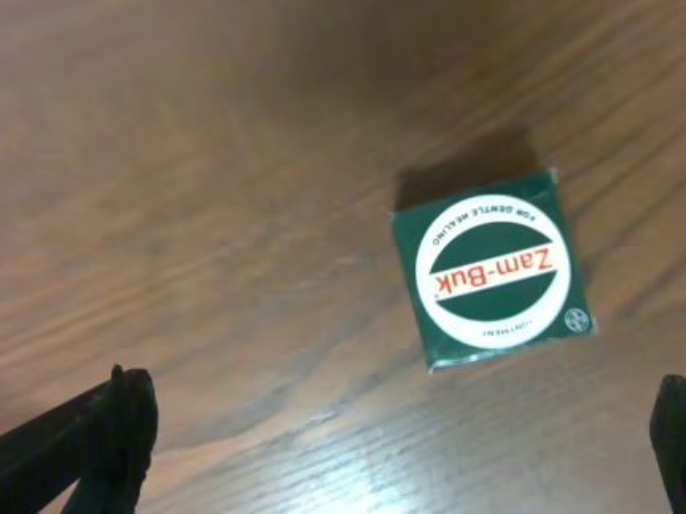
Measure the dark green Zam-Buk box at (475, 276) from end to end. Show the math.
Real span: about 6.0 cm
Opposite edges: (411, 293), (572, 251)
Span in the image = sqrt((572 - 411)^2 + (293 - 251)^2) = 166 px
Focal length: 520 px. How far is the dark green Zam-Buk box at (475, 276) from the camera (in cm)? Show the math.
Depth = focal length * real span / span in the image = 520 * 6.0 / 166 = 18.8 cm
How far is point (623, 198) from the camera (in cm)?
21.0
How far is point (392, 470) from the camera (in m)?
0.21
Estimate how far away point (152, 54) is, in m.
0.22
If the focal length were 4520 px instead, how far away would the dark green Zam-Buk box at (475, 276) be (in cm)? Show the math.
Depth = focal length * real span / span in the image = 4520 * 6.0 / 166 = 163.4 cm
